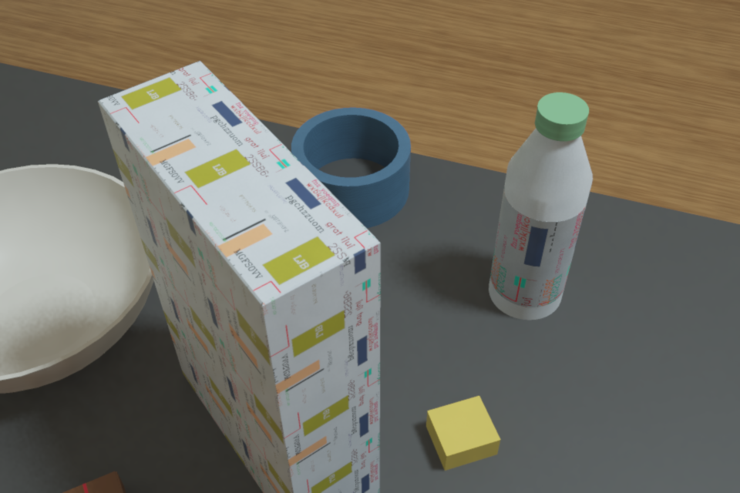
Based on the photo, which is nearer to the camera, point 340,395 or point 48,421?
point 340,395

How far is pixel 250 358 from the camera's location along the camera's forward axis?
1.209 ft

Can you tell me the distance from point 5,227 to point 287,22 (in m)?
1.47

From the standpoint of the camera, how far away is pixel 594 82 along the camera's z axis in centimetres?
183.3

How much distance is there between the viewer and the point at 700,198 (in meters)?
1.59

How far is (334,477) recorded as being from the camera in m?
0.45

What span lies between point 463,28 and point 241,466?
162.8 centimetres

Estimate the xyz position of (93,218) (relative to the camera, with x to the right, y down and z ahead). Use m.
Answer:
(-0.211, -0.021, 0.630)

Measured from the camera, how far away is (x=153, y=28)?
199.0 centimetres

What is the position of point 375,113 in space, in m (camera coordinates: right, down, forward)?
(0.004, -0.110, 0.683)

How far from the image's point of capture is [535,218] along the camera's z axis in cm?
52.4

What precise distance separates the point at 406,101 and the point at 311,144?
1.14 metres

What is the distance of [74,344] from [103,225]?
9.7cm

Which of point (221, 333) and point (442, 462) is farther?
point (442, 462)

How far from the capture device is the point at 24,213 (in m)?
0.63

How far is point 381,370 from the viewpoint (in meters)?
0.57

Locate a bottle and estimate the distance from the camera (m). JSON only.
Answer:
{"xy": [542, 211], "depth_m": 0.517}

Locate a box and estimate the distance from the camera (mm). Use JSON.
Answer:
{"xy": [256, 283], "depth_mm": 318}

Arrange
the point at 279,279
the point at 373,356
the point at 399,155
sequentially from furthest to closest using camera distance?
the point at 399,155
the point at 373,356
the point at 279,279
